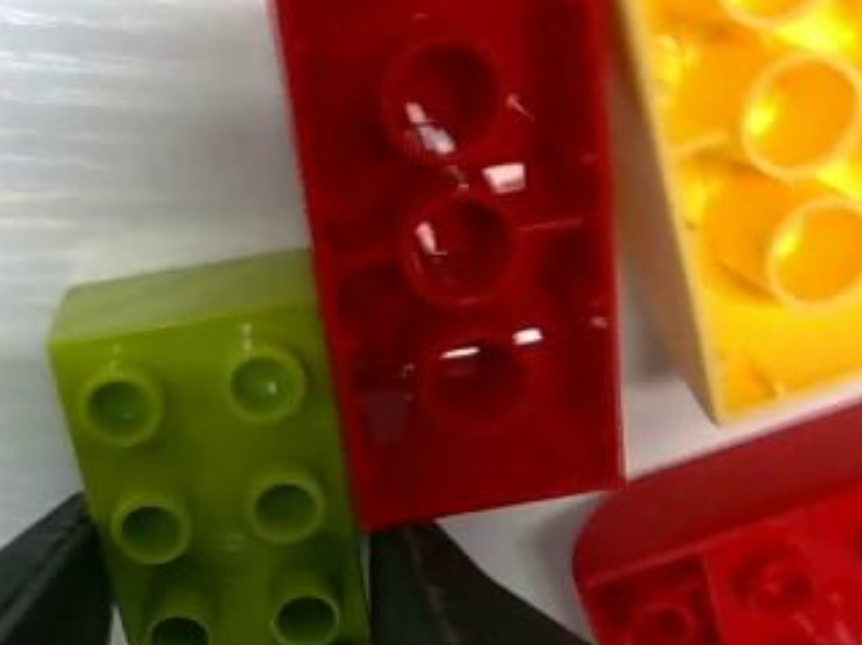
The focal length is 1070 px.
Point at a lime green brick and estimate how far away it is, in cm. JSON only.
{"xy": [191, 369], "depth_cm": 12.2}
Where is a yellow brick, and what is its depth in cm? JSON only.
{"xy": [798, 204], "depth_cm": 11.2}
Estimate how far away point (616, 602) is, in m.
0.14
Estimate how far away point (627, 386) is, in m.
0.15
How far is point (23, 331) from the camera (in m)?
0.14
